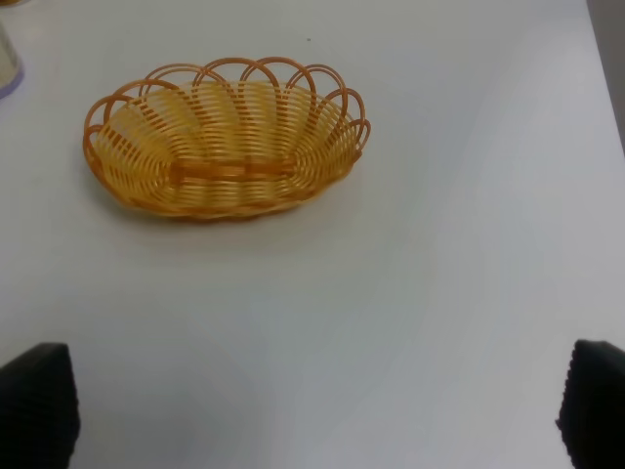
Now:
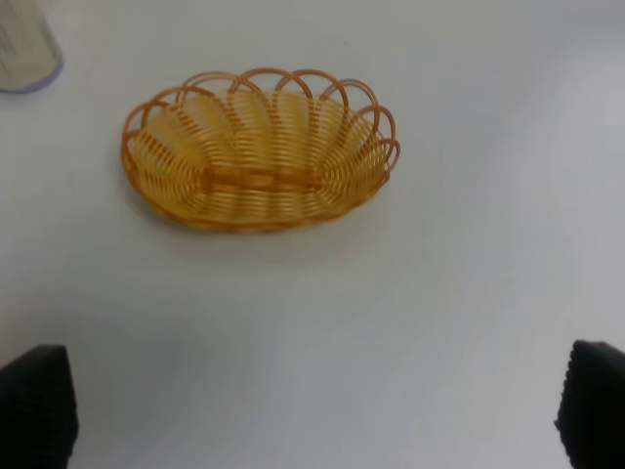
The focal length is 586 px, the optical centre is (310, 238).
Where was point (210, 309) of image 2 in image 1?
[185, 301]
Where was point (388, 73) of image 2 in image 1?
[353, 66]
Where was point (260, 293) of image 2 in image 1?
[236, 283]
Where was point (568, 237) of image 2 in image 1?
[546, 210]
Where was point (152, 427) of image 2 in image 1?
[128, 425]
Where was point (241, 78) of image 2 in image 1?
[205, 69]
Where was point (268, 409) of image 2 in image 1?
[251, 399]
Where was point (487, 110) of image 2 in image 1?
[454, 95]
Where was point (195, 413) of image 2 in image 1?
[174, 408]
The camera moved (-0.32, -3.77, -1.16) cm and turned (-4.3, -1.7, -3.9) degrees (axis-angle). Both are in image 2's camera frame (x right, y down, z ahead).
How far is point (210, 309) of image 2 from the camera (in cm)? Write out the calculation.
Match in image 1: (185, 301)
Lens distortion: small
With the camera's turn undone = (185, 301) rotated by (4.3, 1.7, 3.9) degrees = (201, 249)
Shift in y = 249 - 309 = -60 px
Pixels from centre = 249 - 238 = 11 px
Depth = (focal length * move down - pixels from centre * move ahead) / shift = (586 * (-3.77) - 11 * (-1.16)) / (-60) = (-2209.22 - (-12.76)) / (-60) = -2196.46 / (-60) = 36.6 cm
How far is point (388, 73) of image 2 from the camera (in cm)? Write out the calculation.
Match in image 1: (353, 66)
Lens distortion: small
With the camera's turn undone = (353, 66) rotated by (4.3, 1.7, 3.9) degrees = (385, 21)
Shift in y = 21 - 73 = -52 px
Pixels from centre = 21 - 238 = -217 px
Depth = (focal length * move down - pixels from centre * move ahead) / shift = (586 * (-3.77) - (-217) * (-1.16)) / (-52) = (-2209.22 - 251.72) / (-52) = -2460.94 / (-52) = 47.3 cm
